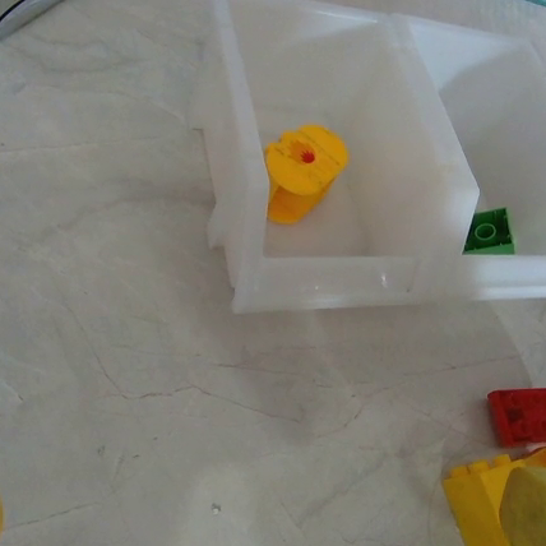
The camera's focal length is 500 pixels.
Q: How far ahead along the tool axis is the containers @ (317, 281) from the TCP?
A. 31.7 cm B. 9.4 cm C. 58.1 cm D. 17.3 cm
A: D. 17.3 cm
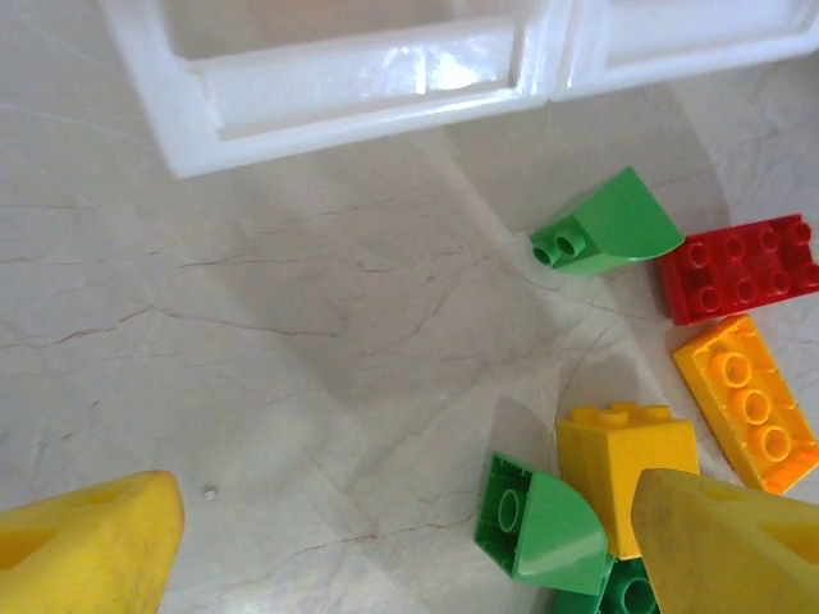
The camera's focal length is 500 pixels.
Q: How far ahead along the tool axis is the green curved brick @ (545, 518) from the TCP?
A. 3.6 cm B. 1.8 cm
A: A. 3.6 cm
